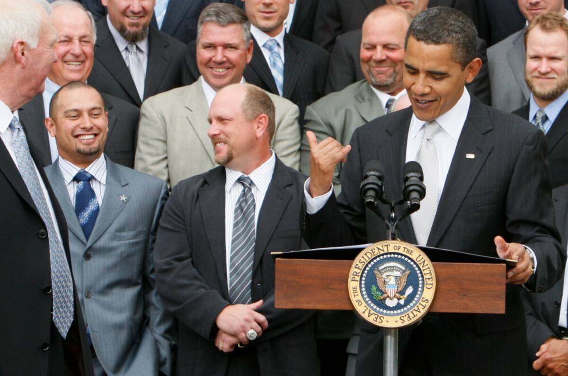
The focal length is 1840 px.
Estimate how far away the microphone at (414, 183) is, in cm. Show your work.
Edge pixels: (414, 161), (414, 212)
True size parallel to the image plane ≈ 18.9 cm
Size in the image = 212 − 161 = 51 px
Depth = focal length × true size / size in the image = 1840 × 18.9 / 51 = 681.9 cm
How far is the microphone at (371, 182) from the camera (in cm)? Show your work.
Edge pixels: (372, 160), (371, 210)
True size parallel to the image plane ≈ 18.7 cm
Size in the image = √((372 − 371)² + (210 − 160)²) = 50 px
Depth = focal length × true size / size in the image = 1840 × 18.7 / 50 = 688.2 cm
